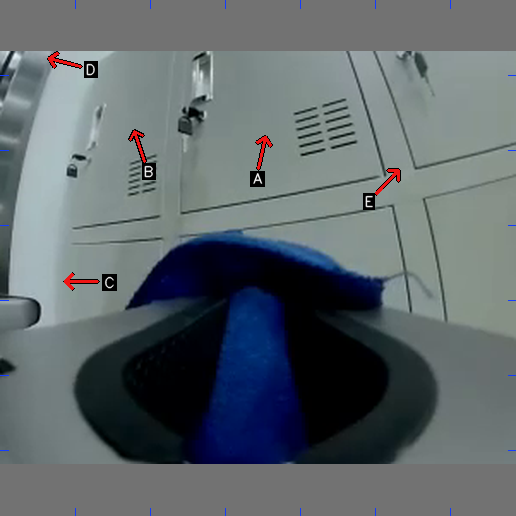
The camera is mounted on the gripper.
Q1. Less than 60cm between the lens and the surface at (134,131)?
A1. Yes.

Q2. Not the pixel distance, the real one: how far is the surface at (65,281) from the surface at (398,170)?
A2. Roughly 58.4cm.

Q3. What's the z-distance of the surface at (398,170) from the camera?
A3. Roughly 22.7cm.

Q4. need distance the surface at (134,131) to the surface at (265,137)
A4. Roughly 26.1cm.

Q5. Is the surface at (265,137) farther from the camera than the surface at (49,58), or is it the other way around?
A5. The surface at (49,58).

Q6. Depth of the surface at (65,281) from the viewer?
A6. Roughly 46.4cm.

